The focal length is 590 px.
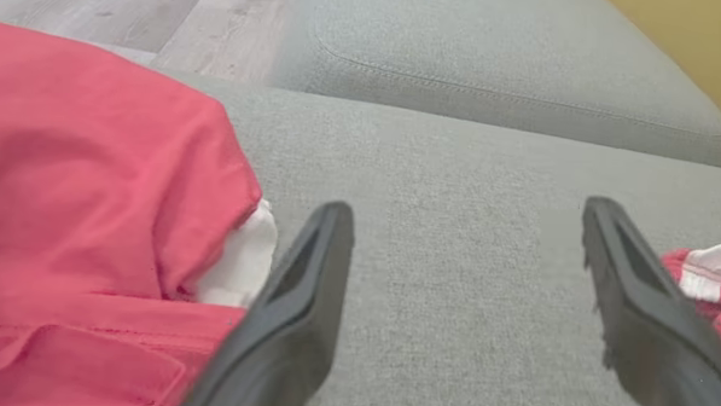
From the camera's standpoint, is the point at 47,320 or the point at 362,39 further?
the point at 362,39

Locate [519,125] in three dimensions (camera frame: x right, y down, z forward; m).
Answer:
(0.172, -0.085, 0.622)

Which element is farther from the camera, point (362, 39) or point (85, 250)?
point (362, 39)

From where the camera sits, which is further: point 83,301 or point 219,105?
point 219,105

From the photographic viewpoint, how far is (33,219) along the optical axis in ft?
0.770

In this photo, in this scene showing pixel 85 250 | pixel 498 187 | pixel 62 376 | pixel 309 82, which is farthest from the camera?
pixel 309 82

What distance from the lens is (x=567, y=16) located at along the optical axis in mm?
789

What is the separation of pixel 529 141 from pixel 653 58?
1.550ft

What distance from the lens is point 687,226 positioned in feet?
1.188

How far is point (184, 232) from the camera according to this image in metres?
0.225

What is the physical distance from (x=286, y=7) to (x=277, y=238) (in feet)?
4.680

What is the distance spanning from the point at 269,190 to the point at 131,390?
0.147m

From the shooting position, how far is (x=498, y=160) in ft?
1.299

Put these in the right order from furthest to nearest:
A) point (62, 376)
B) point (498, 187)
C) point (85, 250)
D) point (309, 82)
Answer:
point (309, 82) → point (498, 187) → point (85, 250) → point (62, 376)

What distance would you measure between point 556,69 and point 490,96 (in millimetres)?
100

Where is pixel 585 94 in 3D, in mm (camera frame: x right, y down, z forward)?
(252, -122, 632)

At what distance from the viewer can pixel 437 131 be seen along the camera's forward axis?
1.409ft

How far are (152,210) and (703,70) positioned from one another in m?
0.846

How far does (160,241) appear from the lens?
0.733ft

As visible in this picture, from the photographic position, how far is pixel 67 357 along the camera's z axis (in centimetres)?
19.5

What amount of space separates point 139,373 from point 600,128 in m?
0.565

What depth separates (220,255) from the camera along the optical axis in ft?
0.757

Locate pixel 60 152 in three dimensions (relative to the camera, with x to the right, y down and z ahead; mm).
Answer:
(-113, -20, 245)
